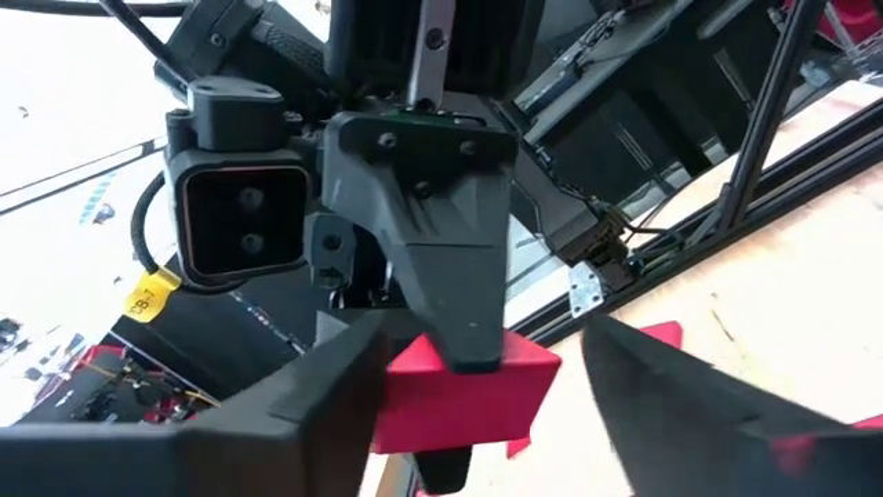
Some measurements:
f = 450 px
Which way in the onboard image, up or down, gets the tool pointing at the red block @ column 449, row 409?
down

